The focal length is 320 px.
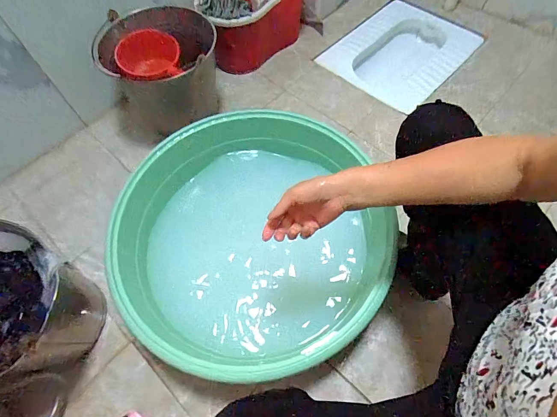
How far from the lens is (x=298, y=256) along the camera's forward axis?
2.822ft

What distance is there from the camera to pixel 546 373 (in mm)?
240

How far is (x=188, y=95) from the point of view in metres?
1.11

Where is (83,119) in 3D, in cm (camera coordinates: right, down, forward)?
(-64.7, -29.6, 107.9)

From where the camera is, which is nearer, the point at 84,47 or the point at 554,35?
the point at 84,47

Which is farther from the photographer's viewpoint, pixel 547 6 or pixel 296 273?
pixel 547 6

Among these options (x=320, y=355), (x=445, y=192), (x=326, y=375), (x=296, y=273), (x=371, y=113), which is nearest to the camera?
(x=445, y=192)

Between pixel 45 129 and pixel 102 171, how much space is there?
204 millimetres

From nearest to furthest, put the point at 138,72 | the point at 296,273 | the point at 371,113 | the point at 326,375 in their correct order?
the point at 326,375 → the point at 296,273 → the point at 138,72 → the point at 371,113

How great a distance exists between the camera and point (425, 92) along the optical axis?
126.1 cm

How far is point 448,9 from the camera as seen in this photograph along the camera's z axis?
1382mm

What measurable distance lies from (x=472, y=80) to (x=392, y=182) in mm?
1131

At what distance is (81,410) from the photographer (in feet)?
2.45

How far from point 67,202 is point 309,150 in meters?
0.79

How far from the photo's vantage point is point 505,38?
1255 mm

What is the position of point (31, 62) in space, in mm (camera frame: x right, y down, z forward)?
(-697, -412, 915)

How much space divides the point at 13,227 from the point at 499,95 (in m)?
1.62

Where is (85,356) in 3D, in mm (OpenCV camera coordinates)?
(-467, 358, 787)

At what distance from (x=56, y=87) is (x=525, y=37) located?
5.491 feet

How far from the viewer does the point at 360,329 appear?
65.1 centimetres

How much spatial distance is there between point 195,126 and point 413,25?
1108mm

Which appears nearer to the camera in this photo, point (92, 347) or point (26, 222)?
point (92, 347)

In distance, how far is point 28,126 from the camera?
0.99 metres
